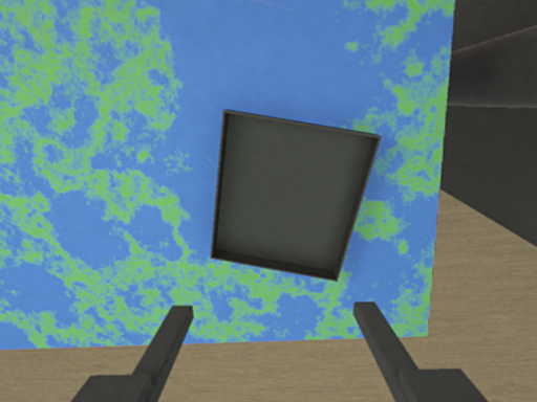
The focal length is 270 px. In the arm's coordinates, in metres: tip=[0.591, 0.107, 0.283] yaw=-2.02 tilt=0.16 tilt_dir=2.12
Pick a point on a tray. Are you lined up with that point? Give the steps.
Tray: pixel (288, 193)
Going straight down, the gripper lands at: (284, 195)
Offset right in the image ≈ 0.006 m
Offset up in the image ≈ 0.003 m
Image right, in the arm's axes = (cos(yaw), sin(yaw)) = (cos(-2.02), sin(-2.02)) = (-0.434, -0.901)
Image up, in the arm's axes = (-sin(yaw), cos(yaw)) = (0.901, -0.434)
Move = offset right · image right + offset up · image up = 0.006 · (-0.434, -0.901) + 0.003 · (0.901, -0.434) = (0.000, -0.007) m
Target = tip + move = (0.591, 0.107) + (0.000, -0.007) = (0.591, 0.100) m
Distance to move = √(0.000² + (-0.007)²) = 0.007 m
Lined up (within 0.02 m)? 0.007 < 0.02, so yes
